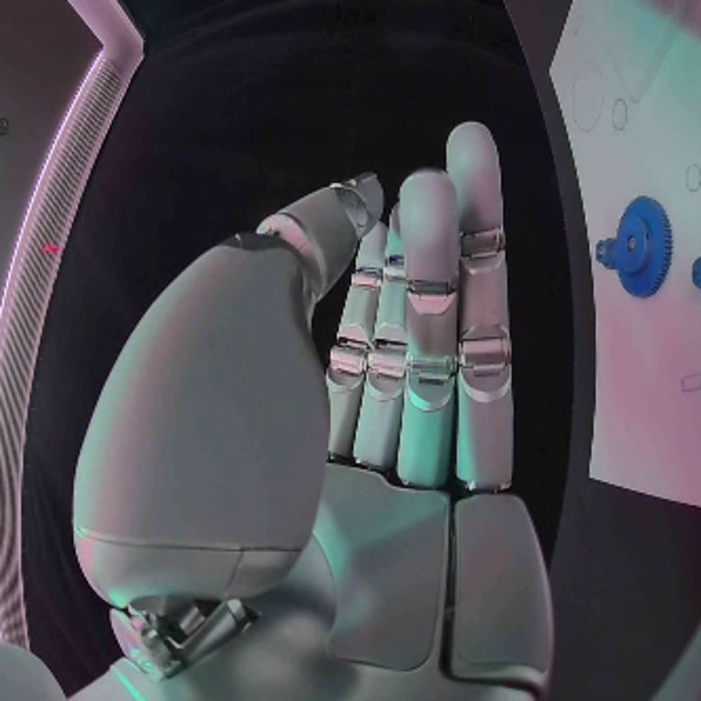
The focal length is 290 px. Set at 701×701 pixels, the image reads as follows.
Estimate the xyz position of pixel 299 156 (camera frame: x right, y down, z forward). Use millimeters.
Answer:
(-112, -369, 603)

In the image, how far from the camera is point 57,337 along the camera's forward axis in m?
0.75

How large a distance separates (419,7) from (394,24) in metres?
0.10

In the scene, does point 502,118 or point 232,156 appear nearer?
point 502,118

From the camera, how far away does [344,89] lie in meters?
0.60

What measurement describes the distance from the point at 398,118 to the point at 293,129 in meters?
0.27

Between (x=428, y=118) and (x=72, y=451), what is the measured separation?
1314 mm

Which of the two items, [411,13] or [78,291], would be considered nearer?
[411,13]

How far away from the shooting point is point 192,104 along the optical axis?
0.75m

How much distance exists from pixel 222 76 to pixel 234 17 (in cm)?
35.7

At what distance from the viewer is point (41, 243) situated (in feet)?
2.42

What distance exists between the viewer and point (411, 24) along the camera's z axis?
0.58 metres

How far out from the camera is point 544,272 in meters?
0.46

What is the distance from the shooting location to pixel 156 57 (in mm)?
922

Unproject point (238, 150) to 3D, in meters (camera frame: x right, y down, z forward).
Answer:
(-0.297, -0.439, 0.654)

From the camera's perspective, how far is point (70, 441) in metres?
0.65

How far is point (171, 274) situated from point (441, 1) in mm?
1024

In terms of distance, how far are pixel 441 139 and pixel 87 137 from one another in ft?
5.38

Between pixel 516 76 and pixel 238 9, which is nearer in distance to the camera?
pixel 516 76

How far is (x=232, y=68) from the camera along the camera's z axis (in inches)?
28.37

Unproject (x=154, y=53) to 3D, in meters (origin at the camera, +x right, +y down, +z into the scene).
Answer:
(-1.033, -1.296, 0.940)
